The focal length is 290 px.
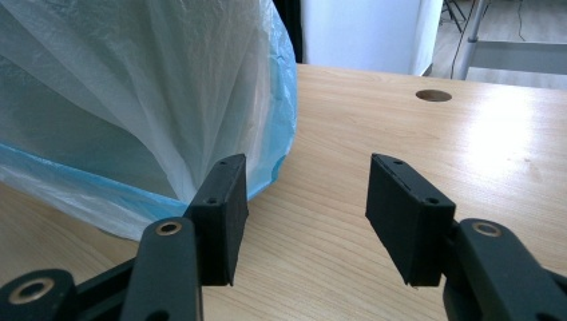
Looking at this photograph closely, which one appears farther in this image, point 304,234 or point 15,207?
point 15,207

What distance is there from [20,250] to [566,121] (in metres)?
0.566

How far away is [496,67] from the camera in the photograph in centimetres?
155.0

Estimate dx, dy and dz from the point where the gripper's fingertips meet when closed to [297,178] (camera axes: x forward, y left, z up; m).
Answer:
(0.173, -0.006, -0.011)

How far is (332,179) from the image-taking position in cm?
28.0

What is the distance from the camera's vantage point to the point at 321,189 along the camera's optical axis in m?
0.269

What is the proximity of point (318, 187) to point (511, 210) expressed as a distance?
154 millimetres

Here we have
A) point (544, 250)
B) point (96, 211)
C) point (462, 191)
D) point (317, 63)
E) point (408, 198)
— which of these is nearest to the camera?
point (408, 198)

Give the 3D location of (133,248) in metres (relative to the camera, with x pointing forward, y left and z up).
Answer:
(0.227, 0.118, -0.069)

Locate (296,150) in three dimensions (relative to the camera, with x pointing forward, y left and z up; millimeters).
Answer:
(330, -15, 11)

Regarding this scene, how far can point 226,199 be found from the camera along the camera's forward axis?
0.246ft

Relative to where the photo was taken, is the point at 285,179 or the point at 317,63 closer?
the point at 285,179

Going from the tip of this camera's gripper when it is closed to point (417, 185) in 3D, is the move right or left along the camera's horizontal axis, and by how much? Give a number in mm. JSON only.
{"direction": "right", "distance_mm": 28}

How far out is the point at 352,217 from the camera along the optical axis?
0.775ft

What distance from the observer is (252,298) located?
0.603ft

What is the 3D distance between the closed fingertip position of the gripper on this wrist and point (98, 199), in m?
0.129

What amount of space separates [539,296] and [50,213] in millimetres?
344

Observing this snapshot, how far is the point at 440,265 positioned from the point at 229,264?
2.14 inches

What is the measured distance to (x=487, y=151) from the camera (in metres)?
0.299

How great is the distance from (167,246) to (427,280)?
0.214 feet

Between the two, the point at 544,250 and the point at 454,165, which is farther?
the point at 454,165

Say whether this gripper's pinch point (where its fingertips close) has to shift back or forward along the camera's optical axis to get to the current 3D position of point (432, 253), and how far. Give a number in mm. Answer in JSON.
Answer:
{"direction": "back", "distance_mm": 39}

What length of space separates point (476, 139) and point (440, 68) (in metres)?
2.325

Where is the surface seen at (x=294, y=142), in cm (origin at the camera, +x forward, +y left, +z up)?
(34.6, -1.4, 2.1)

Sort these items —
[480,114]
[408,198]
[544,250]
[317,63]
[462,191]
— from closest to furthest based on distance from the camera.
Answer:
[408,198]
[544,250]
[462,191]
[480,114]
[317,63]

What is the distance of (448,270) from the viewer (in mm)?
69

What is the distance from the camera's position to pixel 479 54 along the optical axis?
1554 millimetres
